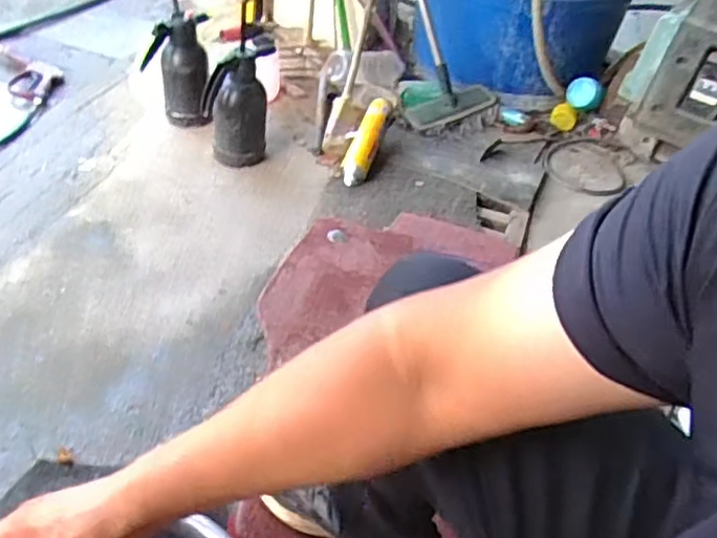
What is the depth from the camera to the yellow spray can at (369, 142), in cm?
160.1
